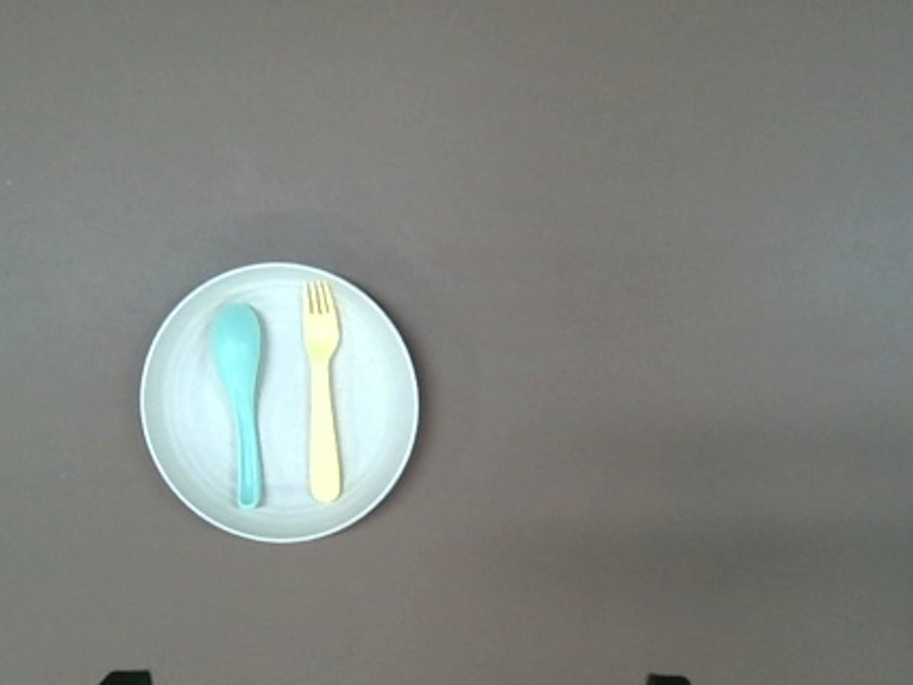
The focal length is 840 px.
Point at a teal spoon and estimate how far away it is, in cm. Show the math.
Position in the image: (237, 336)
Opposite edges: (236, 303), (239, 505)
Apparent size = √((239 - 236)² + (505 - 303)²) = 202 px
True size ≈ 14.5 cm
Distance from the camera = focal length × true size / apparent size = 840 × 14.5 / 202 = 60.3 cm
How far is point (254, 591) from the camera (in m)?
0.616
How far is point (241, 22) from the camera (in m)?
0.586
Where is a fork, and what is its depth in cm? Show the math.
Position in the image: (319, 303)
Opposite edges: (320, 282), (323, 501)
Apparent size = √((323 - 320)² + (501 - 282)²) = 219 px
True size ≈ 15.7 cm
Distance from the camera = focal length × true size / apparent size = 840 × 15.7 / 219 = 60.2 cm
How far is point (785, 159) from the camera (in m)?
0.583
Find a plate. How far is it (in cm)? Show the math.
Position in the image: (183, 406)
Opposite edges: (279, 263), (279, 542)
Apparent size = 542 - 263 = 279 px
True size ≈ 20.0 cm
Distance from the camera = focal length × true size / apparent size = 840 × 20.0 / 279 = 60.2 cm
